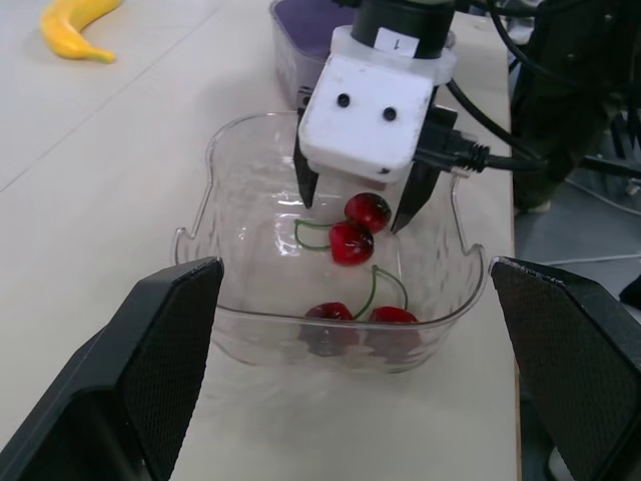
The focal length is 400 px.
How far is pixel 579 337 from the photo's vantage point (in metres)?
0.068

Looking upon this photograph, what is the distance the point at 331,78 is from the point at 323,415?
16.5 centimetres

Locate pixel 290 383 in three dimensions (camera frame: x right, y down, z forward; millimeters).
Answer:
(-18, 79, 218)

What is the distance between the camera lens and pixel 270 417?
0.674ft

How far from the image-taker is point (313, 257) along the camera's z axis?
0.894ft

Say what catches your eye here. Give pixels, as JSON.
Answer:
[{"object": "clear plastic bowl", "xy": [260, 342]}]

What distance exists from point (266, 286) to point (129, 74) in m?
0.306

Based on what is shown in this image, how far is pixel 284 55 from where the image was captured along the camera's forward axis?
345 millimetres

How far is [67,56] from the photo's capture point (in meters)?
0.421

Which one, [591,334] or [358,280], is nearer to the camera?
[591,334]

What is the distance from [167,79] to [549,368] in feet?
1.428

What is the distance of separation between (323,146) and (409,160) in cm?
3.3

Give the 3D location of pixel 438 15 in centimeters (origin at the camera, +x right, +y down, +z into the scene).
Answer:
(5.1, -10.0, 17.4)

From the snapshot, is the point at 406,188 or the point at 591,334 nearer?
the point at 591,334

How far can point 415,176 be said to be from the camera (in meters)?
0.230

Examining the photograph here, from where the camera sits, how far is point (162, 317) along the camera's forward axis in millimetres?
67

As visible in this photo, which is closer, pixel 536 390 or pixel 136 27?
pixel 536 390

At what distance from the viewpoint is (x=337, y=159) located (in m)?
0.151
